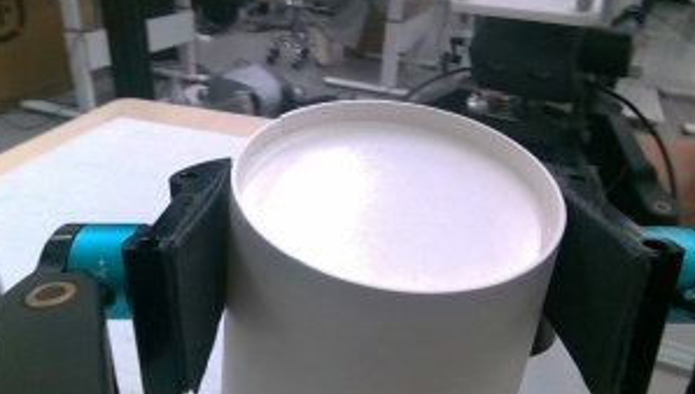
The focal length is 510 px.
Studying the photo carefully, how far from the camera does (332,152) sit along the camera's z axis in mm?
100

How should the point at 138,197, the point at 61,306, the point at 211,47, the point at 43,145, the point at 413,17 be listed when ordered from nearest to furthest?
the point at 61,306 < the point at 138,197 < the point at 43,145 < the point at 413,17 < the point at 211,47

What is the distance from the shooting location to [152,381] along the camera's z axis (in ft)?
0.259

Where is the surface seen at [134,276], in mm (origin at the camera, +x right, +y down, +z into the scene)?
(-31, 12, 73)

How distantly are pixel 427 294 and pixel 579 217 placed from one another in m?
0.034

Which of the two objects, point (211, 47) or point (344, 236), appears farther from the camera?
point (211, 47)

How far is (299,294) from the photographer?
0.076 metres

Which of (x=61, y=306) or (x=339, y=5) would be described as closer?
(x=61, y=306)

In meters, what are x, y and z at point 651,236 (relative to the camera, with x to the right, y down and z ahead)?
(0.045, 0.006, 0.077)

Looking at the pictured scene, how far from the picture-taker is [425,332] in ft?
0.242

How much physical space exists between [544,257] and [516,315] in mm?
10

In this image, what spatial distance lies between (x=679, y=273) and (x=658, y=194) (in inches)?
4.90

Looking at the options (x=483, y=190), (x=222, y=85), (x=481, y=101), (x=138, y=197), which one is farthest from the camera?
(x=222, y=85)

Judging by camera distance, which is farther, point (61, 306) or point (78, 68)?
point (78, 68)

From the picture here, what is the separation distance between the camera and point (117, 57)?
132.6 cm

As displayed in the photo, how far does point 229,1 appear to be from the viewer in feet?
13.440

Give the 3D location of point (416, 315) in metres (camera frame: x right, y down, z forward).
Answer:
(0.010, 0.017, 0.072)

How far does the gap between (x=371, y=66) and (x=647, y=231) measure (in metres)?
3.374

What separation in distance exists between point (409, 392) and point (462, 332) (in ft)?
0.043

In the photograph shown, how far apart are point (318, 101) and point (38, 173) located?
165.1cm

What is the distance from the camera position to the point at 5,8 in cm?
212.4

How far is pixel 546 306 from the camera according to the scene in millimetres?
96

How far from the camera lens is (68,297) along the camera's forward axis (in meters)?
0.066
